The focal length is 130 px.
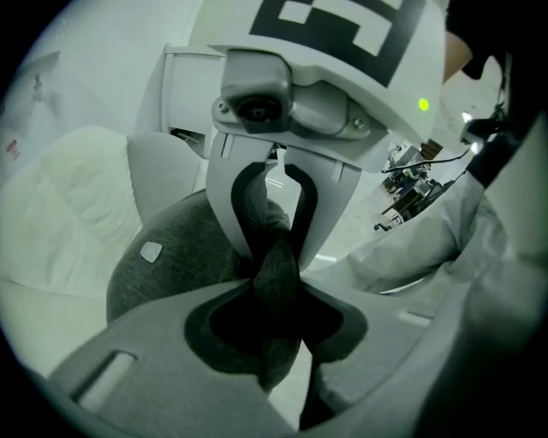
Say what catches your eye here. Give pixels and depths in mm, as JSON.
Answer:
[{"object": "grey backpack strap", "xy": [276, 287], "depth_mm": 72}]

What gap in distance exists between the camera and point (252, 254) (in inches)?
4.31

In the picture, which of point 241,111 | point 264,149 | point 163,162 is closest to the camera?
point 241,111

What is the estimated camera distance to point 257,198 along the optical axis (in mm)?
112

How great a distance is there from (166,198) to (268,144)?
43.5 cm

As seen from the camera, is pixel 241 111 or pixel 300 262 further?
pixel 300 262

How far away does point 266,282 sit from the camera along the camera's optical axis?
7.4 centimetres

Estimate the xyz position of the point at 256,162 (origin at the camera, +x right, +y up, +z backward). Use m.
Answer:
(-0.012, 0.038, -0.083)

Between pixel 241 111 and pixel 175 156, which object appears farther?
pixel 175 156

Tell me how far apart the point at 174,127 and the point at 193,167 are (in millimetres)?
863

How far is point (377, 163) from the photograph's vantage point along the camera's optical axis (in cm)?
7.2

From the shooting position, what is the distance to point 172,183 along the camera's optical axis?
346mm

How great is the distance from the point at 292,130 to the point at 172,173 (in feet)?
1.453

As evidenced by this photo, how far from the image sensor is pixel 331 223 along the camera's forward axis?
9.4 cm

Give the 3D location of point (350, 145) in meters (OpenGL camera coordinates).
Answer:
(0.049, 0.047, -0.070)

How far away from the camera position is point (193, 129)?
80.4 centimetres

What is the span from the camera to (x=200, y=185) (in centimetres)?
42.4

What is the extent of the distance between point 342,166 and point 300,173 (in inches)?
1.20
